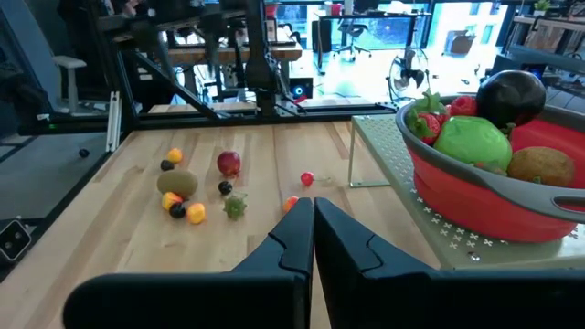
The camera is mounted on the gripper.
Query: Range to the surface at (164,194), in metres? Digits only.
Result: 0.52
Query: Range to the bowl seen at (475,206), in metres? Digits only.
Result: 0.23
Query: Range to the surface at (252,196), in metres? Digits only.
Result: 0.54
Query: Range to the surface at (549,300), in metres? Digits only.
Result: 0.04
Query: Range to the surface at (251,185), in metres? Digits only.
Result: 0.57
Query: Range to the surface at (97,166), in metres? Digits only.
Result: 0.62
